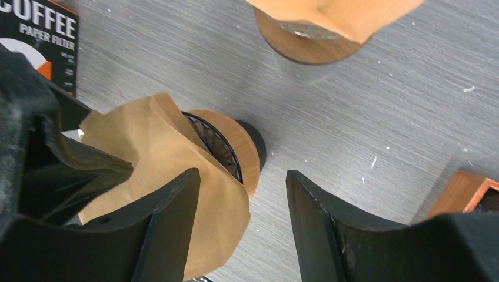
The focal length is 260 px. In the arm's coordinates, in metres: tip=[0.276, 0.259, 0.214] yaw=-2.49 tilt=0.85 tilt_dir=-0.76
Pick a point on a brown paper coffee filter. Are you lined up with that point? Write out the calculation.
Brown paper coffee filter: pixel (354, 17)
Going straight down, the gripper lands at: (241, 175)
Gap right in the picture ≈ 0.057 m
Gap up in the picture ≈ 0.078 m
Picture right, in the arm's axes = (cos(yaw), sin(yaw)) = (cos(-2.49), sin(-2.49)) = (-0.795, -0.606)
Picture up, in the arm's axes = (-sin(yaw), cos(yaw)) = (0.606, -0.795)
Move = gap right × picture right + gap up × picture up = 0.057 × (-0.795, -0.606) + 0.078 × (0.606, -0.795) = (0.002, -0.097) m
New position = tip + move = (0.276, 0.259) + (0.002, -0.097) = (0.278, 0.162) m
Length of the move = √(0.002² + (-0.097)²) = 0.097 m
Lined up (within 0.02 m)? 0.097 ≥ 0.02, so no
